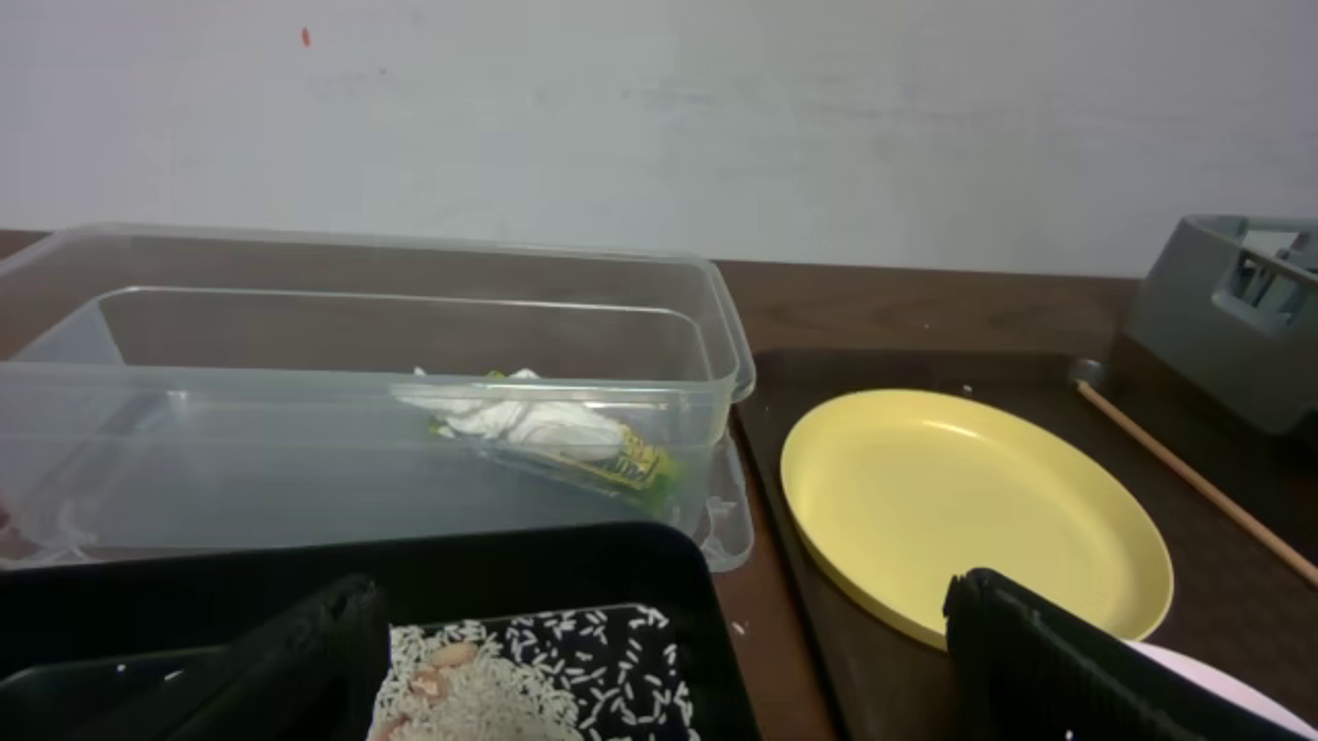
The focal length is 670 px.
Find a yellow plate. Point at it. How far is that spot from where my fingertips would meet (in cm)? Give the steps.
Where the fingertips would meet: at (658, 608), depth: about 9.5 cm
Yellow plate: at (935, 490), depth: about 36.0 cm
Ahead = object depth - fingertip depth = 36.0 - 9.5 = 26.5 cm
Right of the fingertips: about 14.7 cm
Down from the fingertips: about 3.1 cm
Total distance = sqrt(ahead^2 + right^2 + down^2) = sqrt(26.5^2 + 14.7^2 + 3.1^2) = 30.5 cm
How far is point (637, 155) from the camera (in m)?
0.556
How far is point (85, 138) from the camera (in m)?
0.506
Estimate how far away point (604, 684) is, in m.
0.251
